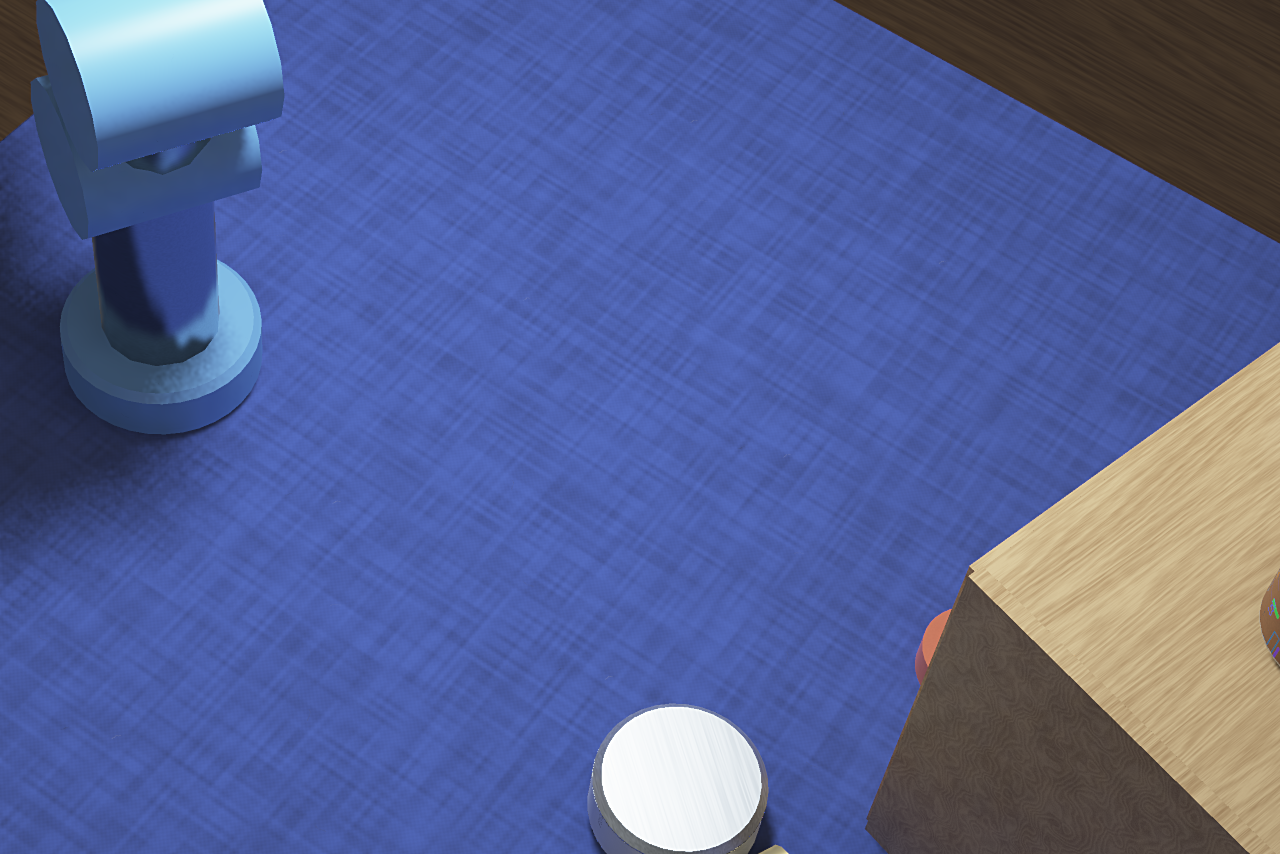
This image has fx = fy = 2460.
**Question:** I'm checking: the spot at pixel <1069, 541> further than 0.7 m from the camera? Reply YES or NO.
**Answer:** YES

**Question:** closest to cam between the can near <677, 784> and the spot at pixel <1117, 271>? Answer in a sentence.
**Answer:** The can near <677, 784> is closer.

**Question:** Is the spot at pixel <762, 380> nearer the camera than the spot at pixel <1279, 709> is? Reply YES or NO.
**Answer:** NO

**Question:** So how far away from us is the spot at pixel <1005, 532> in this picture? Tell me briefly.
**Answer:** 1.32 m, roughly.

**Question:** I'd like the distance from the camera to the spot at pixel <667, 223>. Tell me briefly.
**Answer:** About 1.42 m from the camera.

